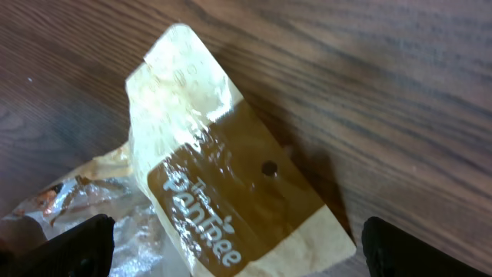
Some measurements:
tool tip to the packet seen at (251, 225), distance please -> The packet seen at (251, 225) is located 0.029 m from the end effector's fingertips.
